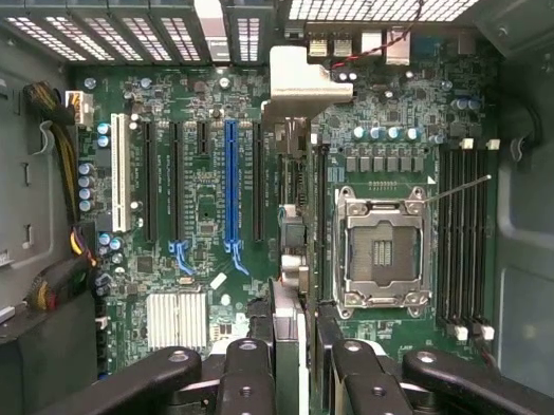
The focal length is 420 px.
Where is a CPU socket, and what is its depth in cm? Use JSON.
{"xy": [380, 244], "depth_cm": 32.0}
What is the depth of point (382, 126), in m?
0.319
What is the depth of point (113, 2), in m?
0.203
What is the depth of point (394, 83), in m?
0.318
